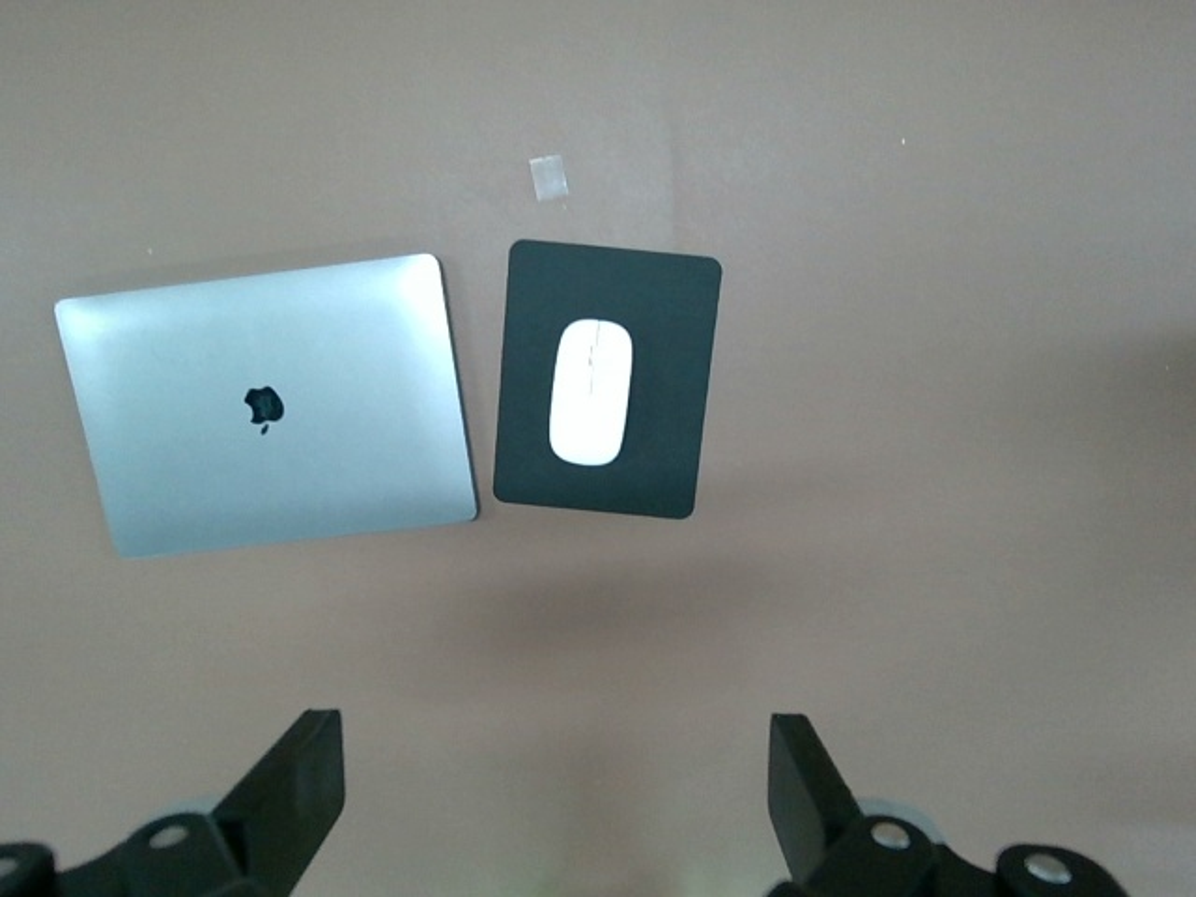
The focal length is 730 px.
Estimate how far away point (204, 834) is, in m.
0.107
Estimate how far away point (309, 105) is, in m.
0.532
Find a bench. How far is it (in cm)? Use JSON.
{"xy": [933, 189], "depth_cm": 53.5}
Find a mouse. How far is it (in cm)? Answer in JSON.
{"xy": [589, 391], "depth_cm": 55.9}
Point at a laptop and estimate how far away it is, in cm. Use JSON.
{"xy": [273, 402], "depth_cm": 56.4}
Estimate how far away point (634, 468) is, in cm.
57.9
